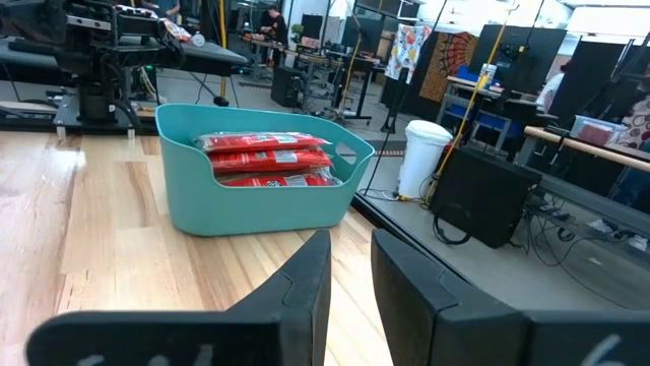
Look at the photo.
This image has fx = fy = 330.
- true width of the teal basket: 242 mm.
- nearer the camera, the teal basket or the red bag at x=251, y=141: The teal basket.
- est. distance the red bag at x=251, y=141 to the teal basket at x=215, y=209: 109 mm.
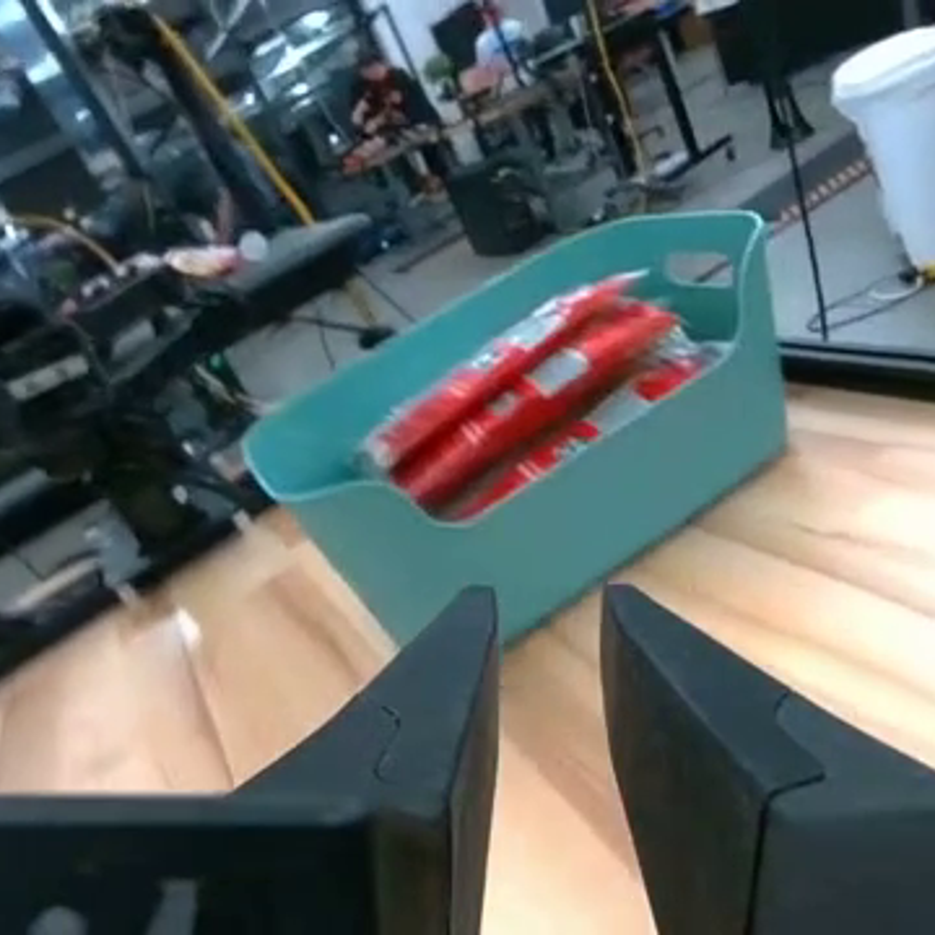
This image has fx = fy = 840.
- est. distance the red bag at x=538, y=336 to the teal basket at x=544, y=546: 118 mm.
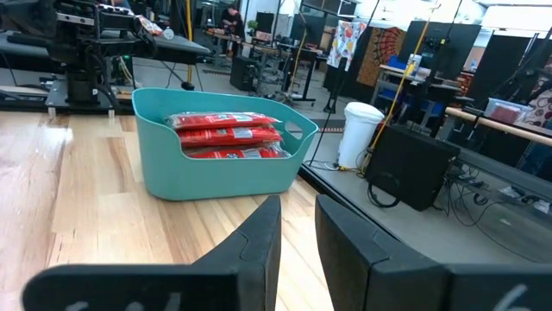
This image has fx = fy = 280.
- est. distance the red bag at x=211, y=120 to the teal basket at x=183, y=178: 108 mm.
